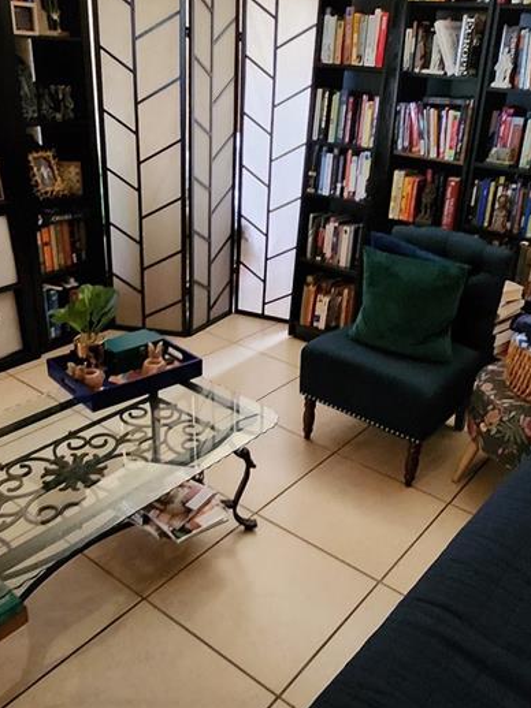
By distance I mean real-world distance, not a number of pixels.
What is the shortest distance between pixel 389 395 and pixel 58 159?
2.09 metres

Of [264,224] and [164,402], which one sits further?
[264,224]

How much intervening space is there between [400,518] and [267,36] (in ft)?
8.31

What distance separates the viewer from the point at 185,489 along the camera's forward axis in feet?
6.55

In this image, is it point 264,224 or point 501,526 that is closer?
point 501,526

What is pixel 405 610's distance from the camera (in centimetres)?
128

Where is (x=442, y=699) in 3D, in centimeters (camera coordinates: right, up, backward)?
(32, -62, -109)

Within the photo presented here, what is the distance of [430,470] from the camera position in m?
2.42

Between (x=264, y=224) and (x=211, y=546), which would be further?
(x=264, y=224)

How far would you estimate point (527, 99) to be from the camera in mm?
2663

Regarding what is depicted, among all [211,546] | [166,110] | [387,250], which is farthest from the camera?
[166,110]

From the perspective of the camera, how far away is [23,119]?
2767mm

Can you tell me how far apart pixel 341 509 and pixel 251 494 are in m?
0.33

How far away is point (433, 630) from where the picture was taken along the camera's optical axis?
47.7 inches

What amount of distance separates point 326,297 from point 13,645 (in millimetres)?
2196

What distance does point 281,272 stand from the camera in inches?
144

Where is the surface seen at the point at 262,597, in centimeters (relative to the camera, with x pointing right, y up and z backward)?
(0, -72, -183)

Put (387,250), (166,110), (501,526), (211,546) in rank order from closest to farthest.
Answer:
(501,526) → (211,546) → (387,250) → (166,110)

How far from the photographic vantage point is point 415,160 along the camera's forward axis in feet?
9.72

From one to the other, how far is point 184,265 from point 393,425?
5.27ft

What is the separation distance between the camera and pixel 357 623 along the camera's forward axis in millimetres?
1746

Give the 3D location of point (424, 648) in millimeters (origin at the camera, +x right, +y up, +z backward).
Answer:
(314, -569, -1178)

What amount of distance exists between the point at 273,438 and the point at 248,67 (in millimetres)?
2045
